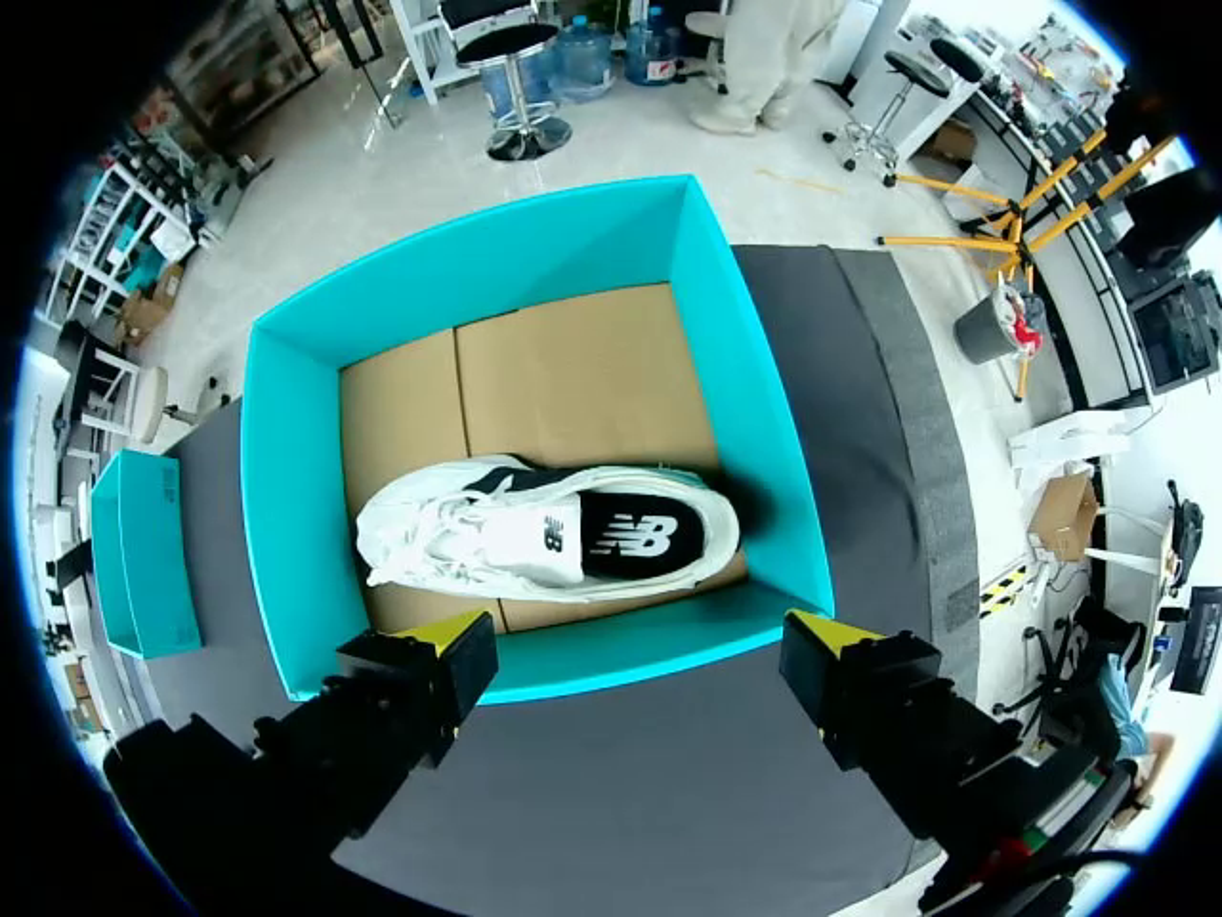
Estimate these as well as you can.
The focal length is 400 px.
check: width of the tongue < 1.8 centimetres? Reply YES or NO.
NO.

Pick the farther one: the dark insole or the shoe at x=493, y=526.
The dark insole.

